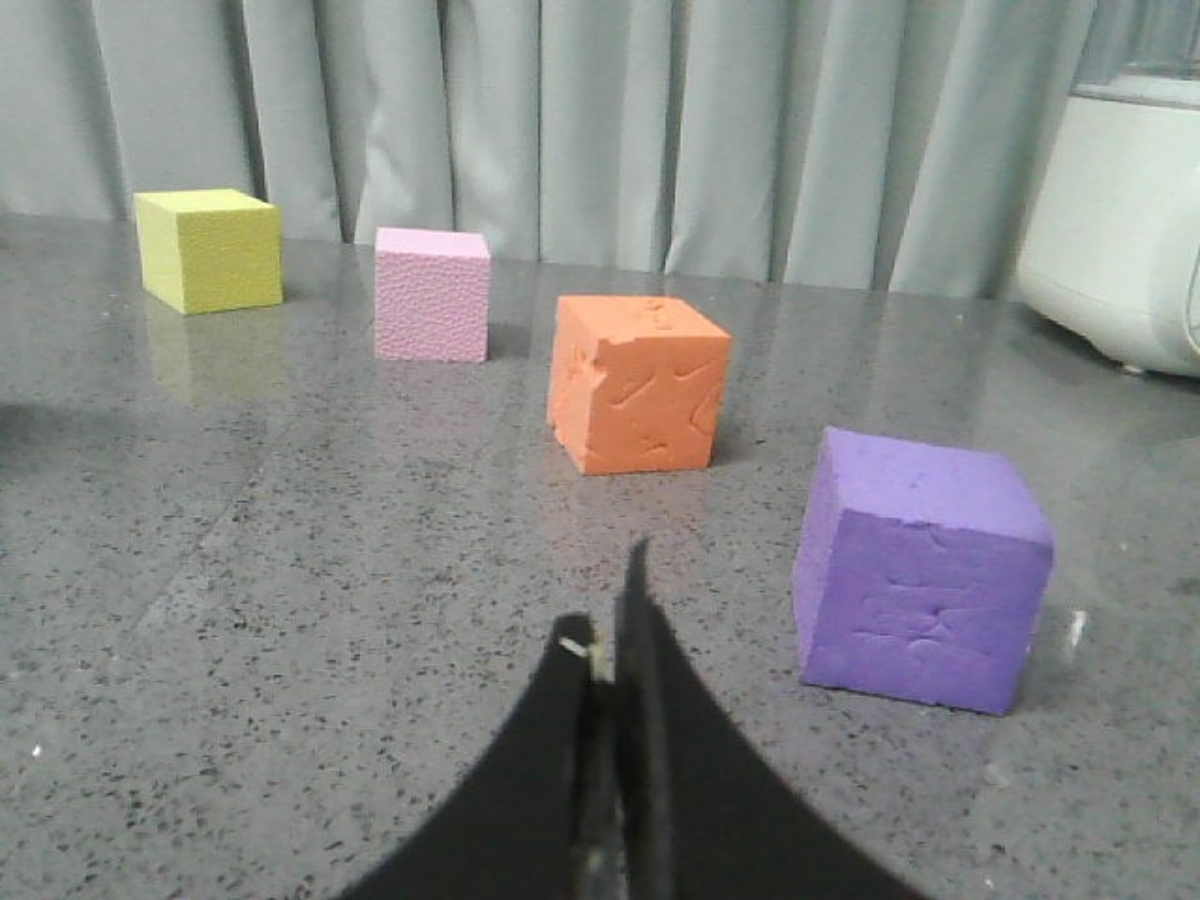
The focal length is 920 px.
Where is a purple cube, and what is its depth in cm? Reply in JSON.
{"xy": [927, 542], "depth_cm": 25.2}
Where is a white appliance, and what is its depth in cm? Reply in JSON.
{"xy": [1110, 254], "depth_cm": 58.1}
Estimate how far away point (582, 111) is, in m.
0.709
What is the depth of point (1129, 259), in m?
0.569
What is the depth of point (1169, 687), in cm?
29.0
